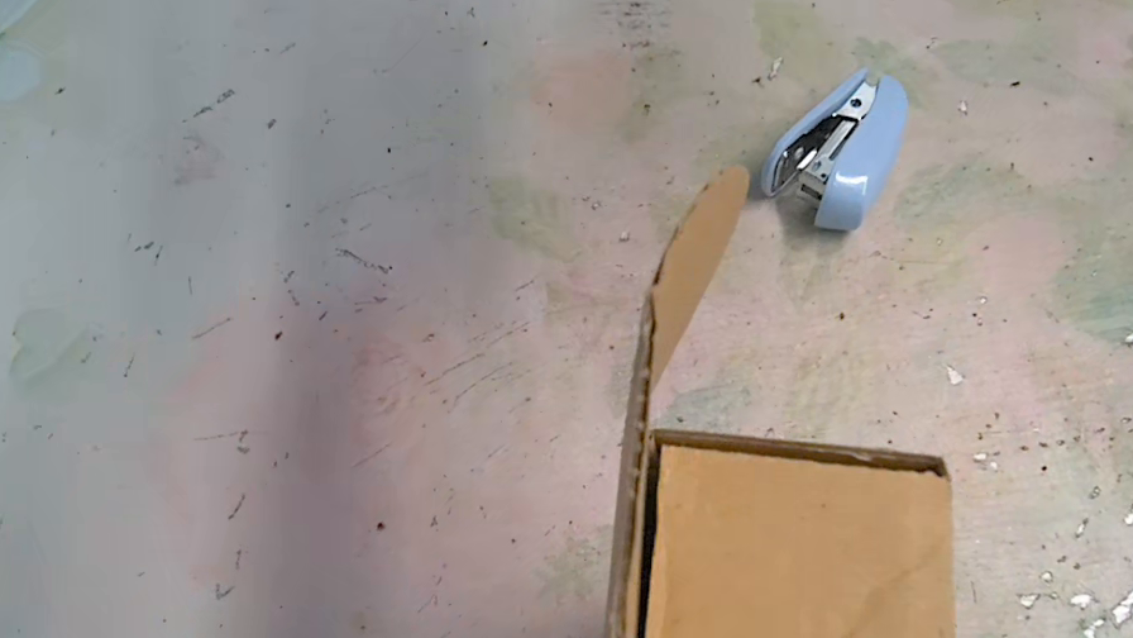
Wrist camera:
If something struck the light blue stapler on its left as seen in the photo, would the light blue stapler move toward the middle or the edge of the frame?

the edge

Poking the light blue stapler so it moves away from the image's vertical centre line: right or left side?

left

